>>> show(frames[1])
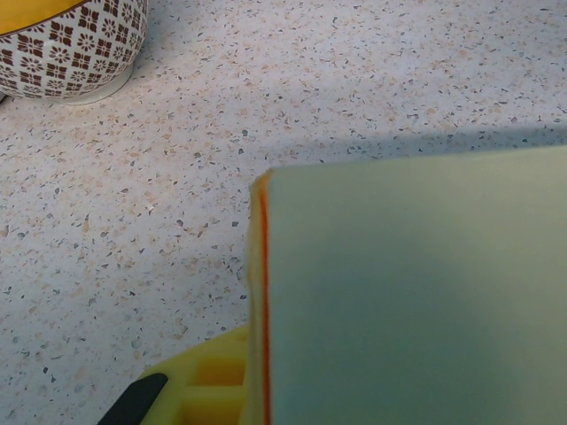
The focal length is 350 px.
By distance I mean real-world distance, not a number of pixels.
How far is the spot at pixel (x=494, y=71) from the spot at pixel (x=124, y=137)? 0.203 metres
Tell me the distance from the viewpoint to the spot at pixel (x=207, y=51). 0.213 metres
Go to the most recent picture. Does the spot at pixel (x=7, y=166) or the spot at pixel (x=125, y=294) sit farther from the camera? the spot at pixel (x=7, y=166)
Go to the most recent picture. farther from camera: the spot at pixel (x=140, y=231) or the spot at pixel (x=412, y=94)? the spot at pixel (x=412, y=94)
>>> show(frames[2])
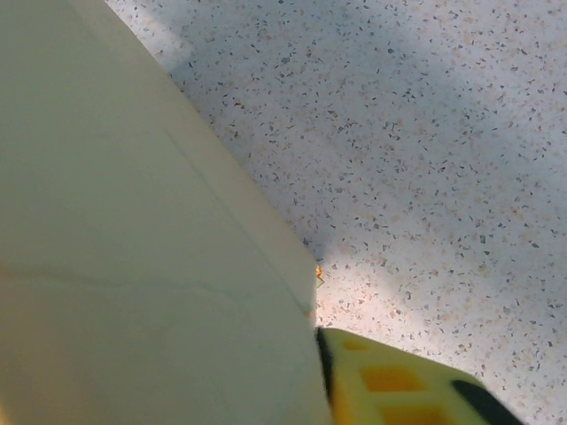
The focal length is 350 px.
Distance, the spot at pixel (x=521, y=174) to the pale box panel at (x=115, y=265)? 0.212 metres
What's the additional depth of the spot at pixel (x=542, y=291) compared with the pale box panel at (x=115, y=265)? 0.120 metres
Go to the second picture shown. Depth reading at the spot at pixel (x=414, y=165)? 0.198 metres
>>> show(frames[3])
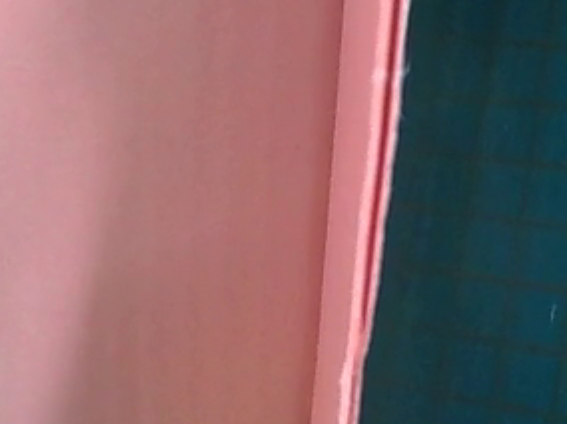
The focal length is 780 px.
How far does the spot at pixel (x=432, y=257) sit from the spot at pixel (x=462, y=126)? 0.086 metres
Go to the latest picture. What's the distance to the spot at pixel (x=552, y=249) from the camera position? 0.468 metres
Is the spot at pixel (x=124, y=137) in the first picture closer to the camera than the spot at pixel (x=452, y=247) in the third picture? yes
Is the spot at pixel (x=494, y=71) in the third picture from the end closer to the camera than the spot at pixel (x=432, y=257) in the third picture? yes
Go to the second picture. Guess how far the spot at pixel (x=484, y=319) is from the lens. 0.187 metres
